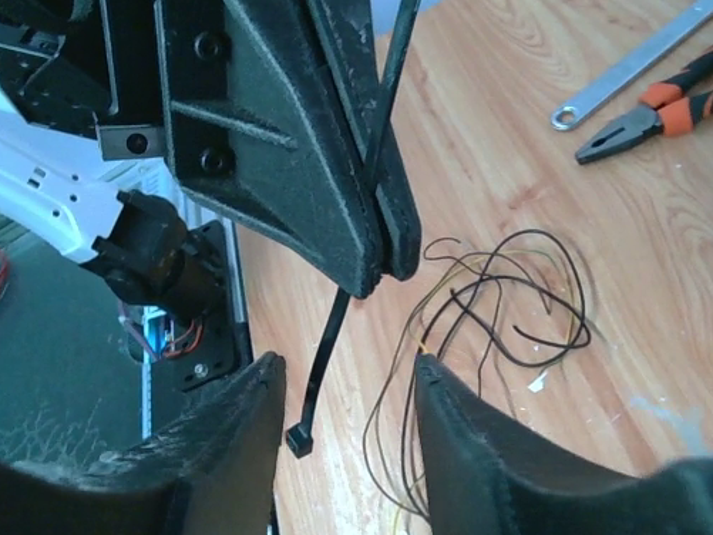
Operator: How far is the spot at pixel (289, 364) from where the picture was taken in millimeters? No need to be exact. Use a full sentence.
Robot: Looking through the camera, the spot at pixel (289, 364) is about 501 millimetres away.
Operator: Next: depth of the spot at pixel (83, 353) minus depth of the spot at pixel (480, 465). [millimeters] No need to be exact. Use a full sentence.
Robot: The distance from the camera to the spot at pixel (83, 353) minus the distance to the spot at pixel (480, 465) comes out to 558 millimetres.
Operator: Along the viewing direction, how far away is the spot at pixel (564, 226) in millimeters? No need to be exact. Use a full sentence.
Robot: Relative to the camera, the spot at pixel (564, 226) sits at a depth of 452 millimetres.
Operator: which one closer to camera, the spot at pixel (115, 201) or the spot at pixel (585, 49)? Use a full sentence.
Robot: Comparing the spot at pixel (115, 201) with the spot at pixel (585, 49), the nearer to the camera is the spot at pixel (115, 201).
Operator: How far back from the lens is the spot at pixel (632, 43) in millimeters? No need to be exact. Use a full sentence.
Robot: The spot at pixel (632, 43) has a depth from the camera of 516 millimetres.
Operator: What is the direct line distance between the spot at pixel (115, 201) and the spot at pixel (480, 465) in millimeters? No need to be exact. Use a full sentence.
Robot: The spot at pixel (115, 201) and the spot at pixel (480, 465) sit about 456 millimetres from each other.
